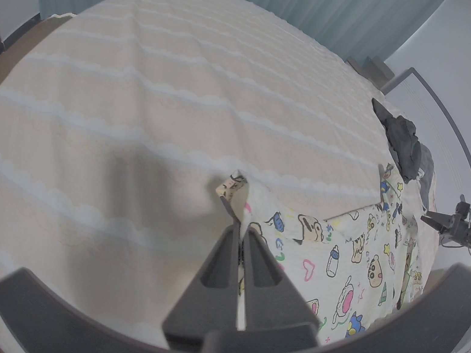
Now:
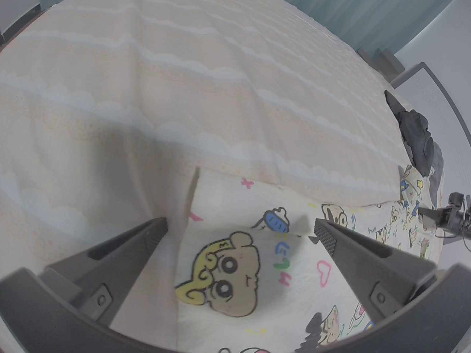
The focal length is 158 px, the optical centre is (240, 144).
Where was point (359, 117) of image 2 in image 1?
[338, 128]
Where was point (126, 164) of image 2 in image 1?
[136, 174]
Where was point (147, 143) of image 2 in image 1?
[151, 158]
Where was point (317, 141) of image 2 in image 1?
[289, 153]
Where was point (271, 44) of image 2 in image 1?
[254, 67]
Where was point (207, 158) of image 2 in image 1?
[195, 169]
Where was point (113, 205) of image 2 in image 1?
[126, 204]
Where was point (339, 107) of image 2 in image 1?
[317, 121]
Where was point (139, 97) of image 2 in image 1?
[143, 123]
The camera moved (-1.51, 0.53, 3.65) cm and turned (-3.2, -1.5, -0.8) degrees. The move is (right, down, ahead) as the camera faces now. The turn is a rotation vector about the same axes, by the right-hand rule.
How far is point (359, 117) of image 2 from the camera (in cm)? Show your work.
Same point in image 1: (338, 128)
Lens distortion: too large to triangulate
Depth by eye ≈ 27.1 cm
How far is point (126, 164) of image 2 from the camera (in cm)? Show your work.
Same point in image 1: (136, 174)
Lens distortion: too large to triangulate
Depth by eye ≈ 8.1 cm
